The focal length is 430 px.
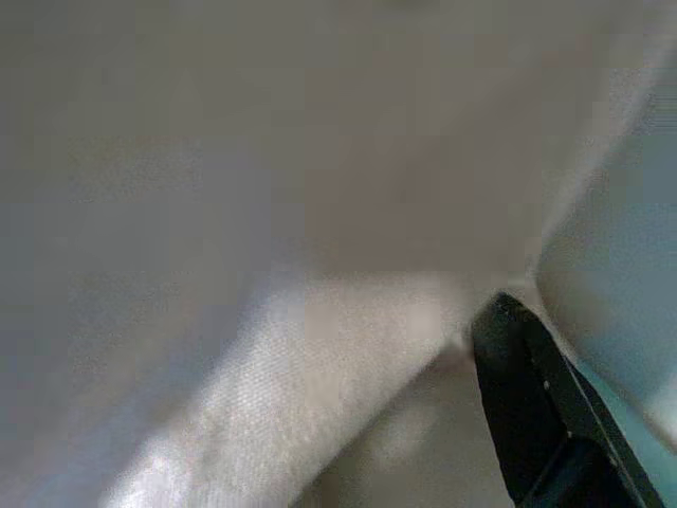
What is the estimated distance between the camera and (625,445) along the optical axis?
65 mm

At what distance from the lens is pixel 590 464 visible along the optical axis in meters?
0.063

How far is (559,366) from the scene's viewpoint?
0.078m

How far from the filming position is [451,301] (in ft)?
0.270

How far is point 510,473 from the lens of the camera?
7.5cm

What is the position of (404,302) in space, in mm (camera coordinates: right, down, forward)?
(12, 9, 83)

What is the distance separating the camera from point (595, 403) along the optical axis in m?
0.077

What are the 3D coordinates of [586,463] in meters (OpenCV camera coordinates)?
(0.036, 0.031, 0.064)

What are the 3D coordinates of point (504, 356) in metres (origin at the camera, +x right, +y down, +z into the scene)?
(0.031, 0.019, 0.081)

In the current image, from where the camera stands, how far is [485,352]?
8.6 cm

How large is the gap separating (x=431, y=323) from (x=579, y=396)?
0.087ft

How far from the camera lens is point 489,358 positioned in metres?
0.085

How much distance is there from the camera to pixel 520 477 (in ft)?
0.237
